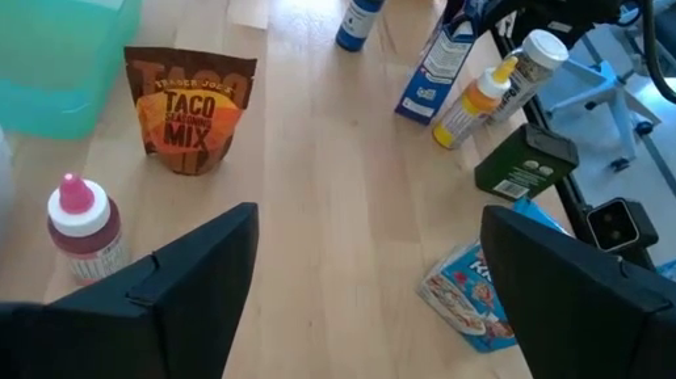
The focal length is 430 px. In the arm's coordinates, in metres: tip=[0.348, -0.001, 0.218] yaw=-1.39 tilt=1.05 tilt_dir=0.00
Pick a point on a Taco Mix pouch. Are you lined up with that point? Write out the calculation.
Taco Mix pouch: pixel (187, 109)
Spot straight below the gripper: below the picture
Gap right in the picture ≈ -0.071 m
Gap up in the picture ≈ 0.153 m
Picture right, in the arm's axes = (cos(yaw), sin(yaw)) = (cos(-1.39), sin(-1.39)) = (0.180, -0.984)
Picture up, in the arm's axes = (-sin(yaw), cos(yaw)) = (0.984, 0.180)
Move = gap right × picture right + gap up × picture up = -0.071 × (0.180, -0.984) + 0.153 × (0.984, 0.180) = (0.138, 0.097) m
Target = tip + move = (0.348, -0.001) + (0.138, 0.097) = (0.486, 0.096) m
Length of the move = √(0.138² + 0.097²) = 0.169 m
Lined up (within 0.02 m)? 0.169 ≥ 0.02, so no
